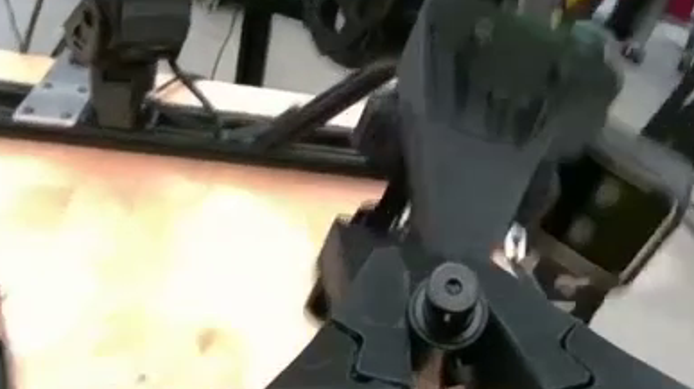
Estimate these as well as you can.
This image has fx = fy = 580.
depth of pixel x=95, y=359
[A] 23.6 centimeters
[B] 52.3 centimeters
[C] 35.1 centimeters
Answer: C
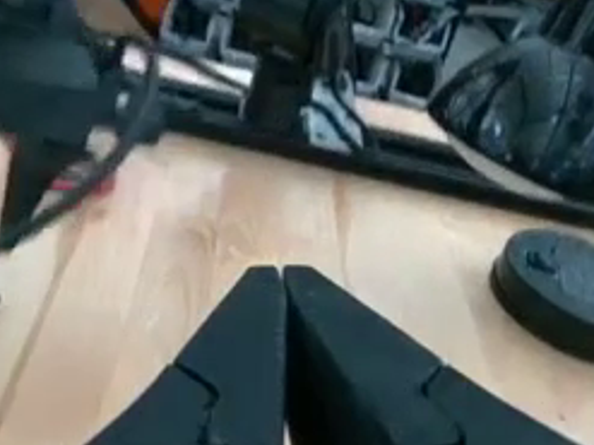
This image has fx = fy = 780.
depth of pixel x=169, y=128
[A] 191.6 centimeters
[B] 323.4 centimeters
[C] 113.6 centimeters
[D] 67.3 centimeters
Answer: D
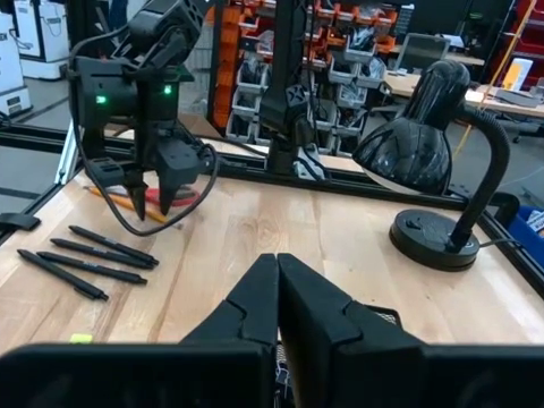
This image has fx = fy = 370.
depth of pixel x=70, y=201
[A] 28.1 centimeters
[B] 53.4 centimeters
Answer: B
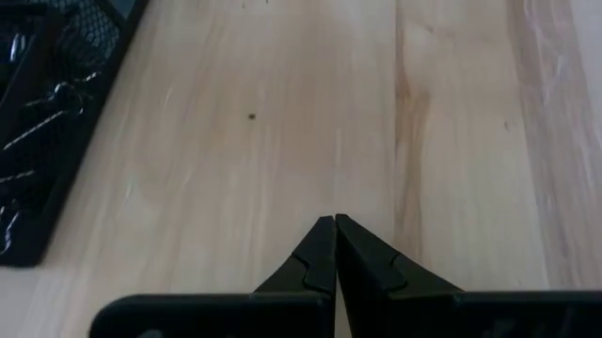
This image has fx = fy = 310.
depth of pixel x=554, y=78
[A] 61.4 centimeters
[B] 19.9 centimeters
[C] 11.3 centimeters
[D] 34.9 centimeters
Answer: C
